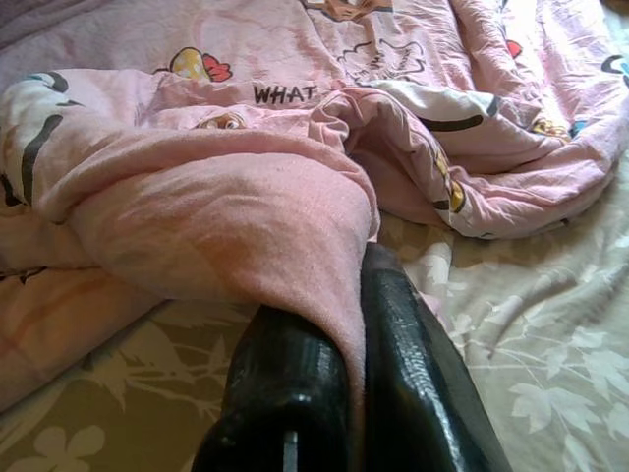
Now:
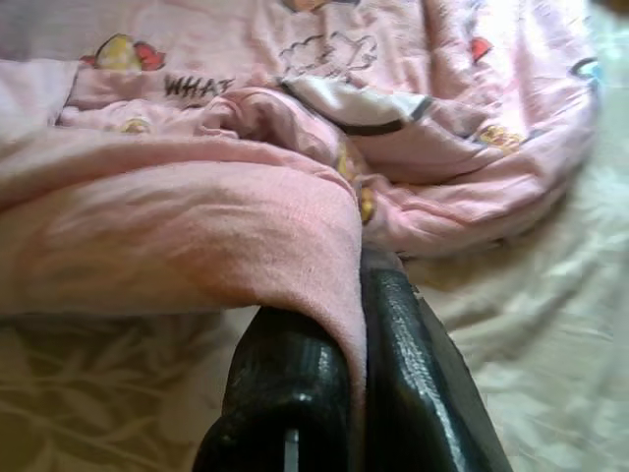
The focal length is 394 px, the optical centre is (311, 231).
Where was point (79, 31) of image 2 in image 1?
[150, 46]
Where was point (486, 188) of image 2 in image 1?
[555, 173]
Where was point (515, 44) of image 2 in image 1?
[540, 45]
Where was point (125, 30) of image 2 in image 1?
[193, 44]
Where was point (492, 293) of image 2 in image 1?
[568, 266]
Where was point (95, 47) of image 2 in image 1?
[167, 60]
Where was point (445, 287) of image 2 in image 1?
[527, 263]
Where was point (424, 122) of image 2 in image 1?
[498, 116]
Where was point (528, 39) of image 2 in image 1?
[552, 40]
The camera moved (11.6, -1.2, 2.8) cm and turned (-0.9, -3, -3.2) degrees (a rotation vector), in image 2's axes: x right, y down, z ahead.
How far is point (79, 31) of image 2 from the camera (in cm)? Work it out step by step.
Same point in image 1: (150, 46)
Lens distortion: small
Without the rotation = (150, 46) rotated by (0.9, 3, 3.2) degrees = (183, 34)
Shift in x = 183 - 79 = 104 px
Pixels from centre = 183 - 311 = -128 px
Depth = (focal length × move right - pixels from centre × move ahead) / shift = (394 × 11.6 - (-128) × 2.8) / 104 = (4570.4 - (-358.4)) / 104 = 4928.8 / 104 = 47.4 cm
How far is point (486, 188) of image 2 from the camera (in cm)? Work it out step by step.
Same point in image 1: (555, 173)
Lens distortion: small
Without the rotation = (555, 173) rotated by (0.9, 3, 3.2) degrees = (588, 179)
Shift in x = 588 - 486 = 102 px
Pixels from centre = 588 - 311 = 277 px
Depth = (focal length × move right - pixels from centre × move ahead) / shift = (394 × 11.6 - 277 × 2.8) / 102 = (4570.4 - 775.6) / 102 = 3794.8 / 102 = 37.2 cm
